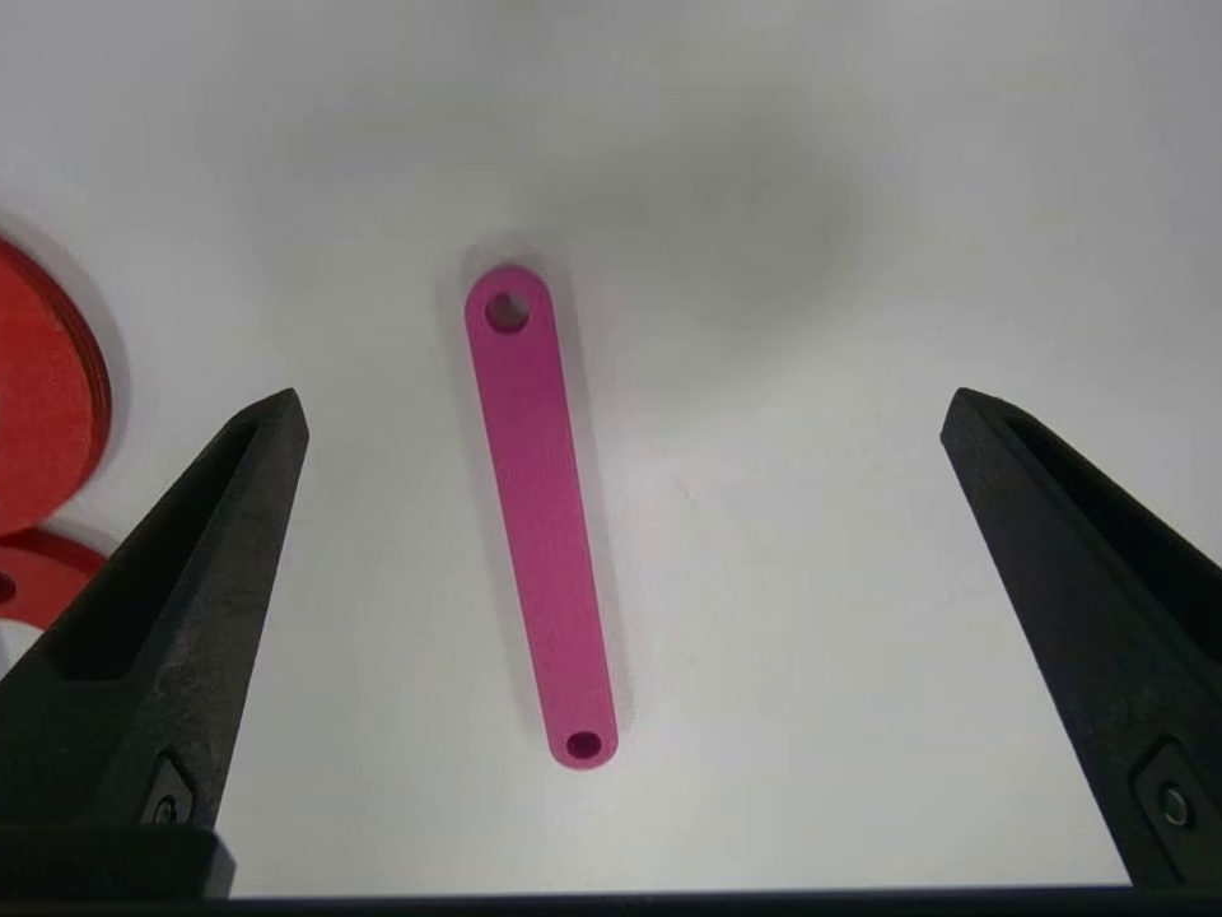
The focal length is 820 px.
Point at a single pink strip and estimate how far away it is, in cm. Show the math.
Location: (540, 510)
Opposite edges: (505, 523), (583, 510)
Apparent span = sqrt((583 - 505)^2 + (523 - 510)^2) = 79 px
Actual span: about 1.8 cm
Depth = focal length * actual span / apparent span = 820 * 1.8 / 79 = 18.7 cm
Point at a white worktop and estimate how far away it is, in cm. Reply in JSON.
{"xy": [845, 572], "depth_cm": 20.2}
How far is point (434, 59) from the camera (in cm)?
15.5
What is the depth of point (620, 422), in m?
0.184
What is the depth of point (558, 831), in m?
0.229
